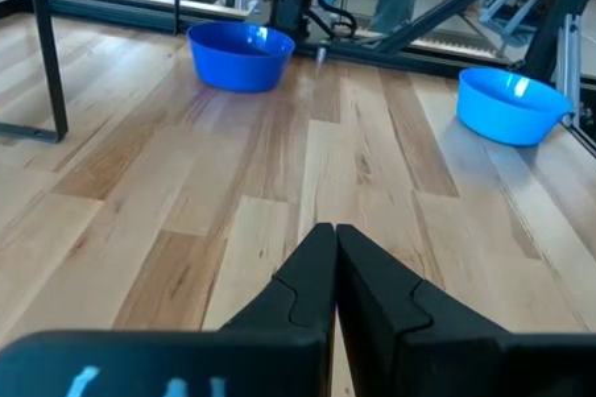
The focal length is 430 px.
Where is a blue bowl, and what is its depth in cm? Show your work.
Location: (238, 58)
Opposite edges: (193, 57), (289, 57)
Size in pixels = 289 − 193 = 96 px
True size ≈ 10.3 cm
Depth = focal length × true size / size in pixels = 430 × 10.3 / 96 = 46.1 cm
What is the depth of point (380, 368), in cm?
6.8
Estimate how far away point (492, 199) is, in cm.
36.3
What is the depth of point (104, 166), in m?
0.320
